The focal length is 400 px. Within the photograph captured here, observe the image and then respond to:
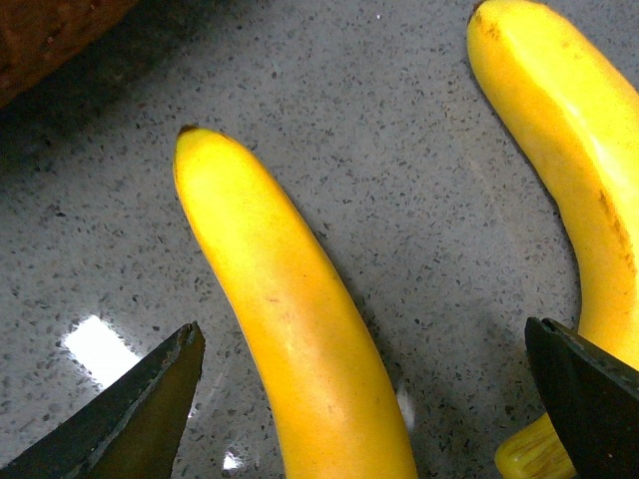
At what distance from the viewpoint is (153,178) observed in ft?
0.514

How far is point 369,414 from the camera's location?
0.099 m

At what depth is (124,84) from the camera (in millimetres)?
171

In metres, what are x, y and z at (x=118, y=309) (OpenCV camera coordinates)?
(-0.071, 0.023, 0.138)

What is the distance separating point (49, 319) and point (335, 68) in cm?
15.4

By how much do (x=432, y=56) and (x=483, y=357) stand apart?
0.452 feet

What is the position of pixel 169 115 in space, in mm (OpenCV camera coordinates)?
(-64, -55, 168)

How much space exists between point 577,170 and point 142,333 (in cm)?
16.7

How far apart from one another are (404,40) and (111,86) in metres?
0.136

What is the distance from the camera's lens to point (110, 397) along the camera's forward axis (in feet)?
0.227

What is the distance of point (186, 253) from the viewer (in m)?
0.147

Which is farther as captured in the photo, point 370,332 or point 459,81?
point 459,81

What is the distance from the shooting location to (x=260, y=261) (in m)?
0.113

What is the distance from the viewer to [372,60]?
0.604 ft

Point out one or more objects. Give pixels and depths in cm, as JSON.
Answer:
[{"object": "speckled tabletop", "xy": [399, 150], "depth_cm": 16.8}, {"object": "glossy yellow banana", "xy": [281, 300], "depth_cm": 10.9}]

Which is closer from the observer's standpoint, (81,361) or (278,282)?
(278,282)

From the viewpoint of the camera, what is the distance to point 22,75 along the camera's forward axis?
140 millimetres
